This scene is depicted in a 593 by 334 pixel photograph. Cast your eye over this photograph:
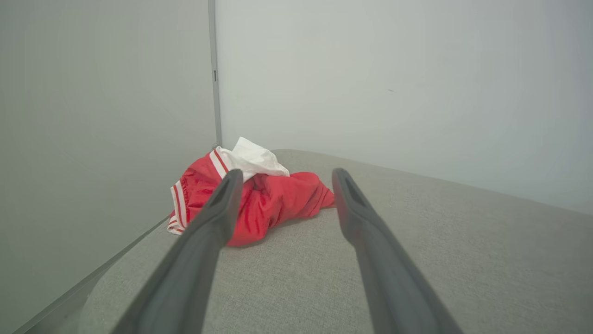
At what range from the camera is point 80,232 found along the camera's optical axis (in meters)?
0.54

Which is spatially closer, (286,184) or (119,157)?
(286,184)

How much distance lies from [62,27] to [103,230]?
19.06 inches

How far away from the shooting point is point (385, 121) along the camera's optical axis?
0.67 meters

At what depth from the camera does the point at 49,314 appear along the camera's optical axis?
499 millimetres

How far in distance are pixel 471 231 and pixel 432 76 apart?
42.1 cm

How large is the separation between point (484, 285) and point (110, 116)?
2.525 ft

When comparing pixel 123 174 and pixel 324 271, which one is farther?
pixel 123 174

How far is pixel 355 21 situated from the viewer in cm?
60.3

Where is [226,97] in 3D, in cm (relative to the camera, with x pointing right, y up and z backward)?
(-25.5, 23.3, -84.9)

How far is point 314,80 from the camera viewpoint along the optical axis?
0.70 meters

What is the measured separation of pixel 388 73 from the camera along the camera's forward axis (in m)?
0.62

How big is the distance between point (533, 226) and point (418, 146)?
1.139ft

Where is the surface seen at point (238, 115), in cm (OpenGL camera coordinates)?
(-21.2, 16.7, -85.8)

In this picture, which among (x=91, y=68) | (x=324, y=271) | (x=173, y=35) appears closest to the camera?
(x=324, y=271)

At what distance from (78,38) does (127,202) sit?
42.1 cm

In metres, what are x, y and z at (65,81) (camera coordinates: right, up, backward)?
(-0.470, 0.160, -0.446)

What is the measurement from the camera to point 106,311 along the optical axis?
0.22 meters

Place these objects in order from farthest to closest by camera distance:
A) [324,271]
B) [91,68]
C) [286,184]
[91,68]
[286,184]
[324,271]

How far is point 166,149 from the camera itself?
713 millimetres

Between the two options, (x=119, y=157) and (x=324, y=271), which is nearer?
(x=324, y=271)

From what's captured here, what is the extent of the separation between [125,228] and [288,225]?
59.6cm

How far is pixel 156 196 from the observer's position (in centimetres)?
72.6
